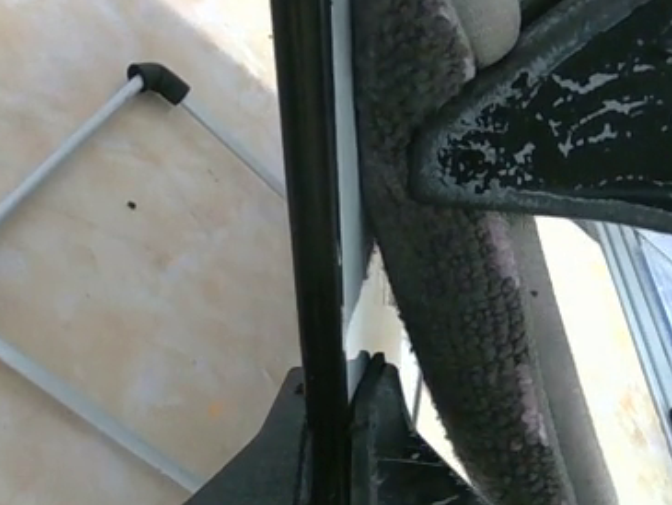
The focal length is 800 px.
is pixel <179, 133> closer than 6 in to the camera
Answer yes or no.
No.
what is distance of pixel <514, 13> to the camera
4.0 in.
is pixel <104, 111> further away than 30 in from cam
Answer yes or no.
No.
Which one is closer to the lens, pixel <72, 277> or pixel <428, 277>, in this image?
Pixel <428, 277>.
Which one is less deep in the scene, pixel <614, 176> or pixel <575, 279>?
Pixel <614, 176>.
